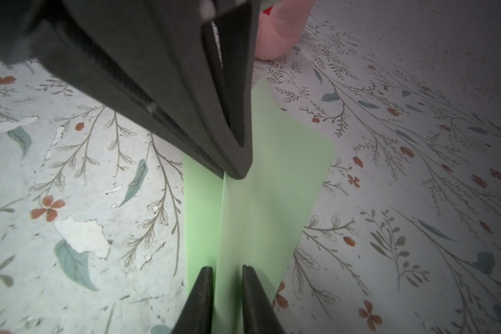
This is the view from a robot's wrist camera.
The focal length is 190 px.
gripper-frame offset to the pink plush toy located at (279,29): right 63 millimetres, up 121 millimetres, forward 206 millimetres
